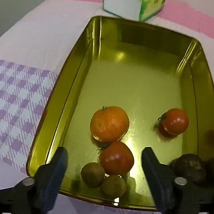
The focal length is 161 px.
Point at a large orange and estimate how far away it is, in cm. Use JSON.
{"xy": [109, 124], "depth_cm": 15.0}
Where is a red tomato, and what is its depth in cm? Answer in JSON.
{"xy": [117, 158], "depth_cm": 14.3}
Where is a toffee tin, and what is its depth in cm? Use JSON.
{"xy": [188, 68], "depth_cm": 23.7}
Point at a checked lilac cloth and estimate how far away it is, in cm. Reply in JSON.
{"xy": [2, 104], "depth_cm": 19.5}
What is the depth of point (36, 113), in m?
0.19
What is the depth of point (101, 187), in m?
0.15
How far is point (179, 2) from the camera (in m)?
0.37
